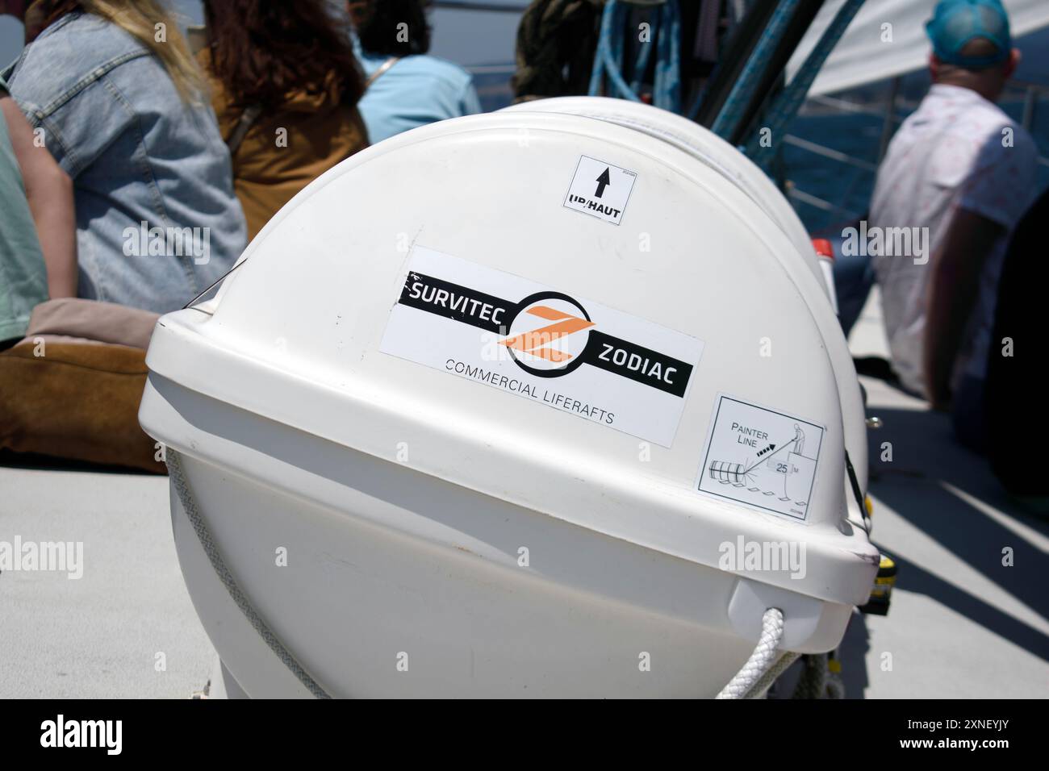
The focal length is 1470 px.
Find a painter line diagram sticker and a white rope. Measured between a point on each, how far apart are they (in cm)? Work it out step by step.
Painter line diagram sticker: pixel (762, 459), depth ≈ 133.4 cm
White rope: pixel (230, 579), depth ≈ 141.1 cm
Difference in the image plane ≈ 51.3 cm
Depth difference = 141.1 - 133.4 = 7.7 cm
Straight-line distance = sqrt(difference in the image plane^2 + depth difference^2) = sqrt(51.3^2 + 7.7^2) = 51.9 cm
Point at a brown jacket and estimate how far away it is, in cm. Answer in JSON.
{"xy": [286, 149], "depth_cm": 256.1}
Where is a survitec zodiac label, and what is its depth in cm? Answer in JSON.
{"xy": [544, 344], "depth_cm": 133.3}
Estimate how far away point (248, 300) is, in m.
1.39
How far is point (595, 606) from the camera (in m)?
1.33
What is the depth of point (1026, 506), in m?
2.70
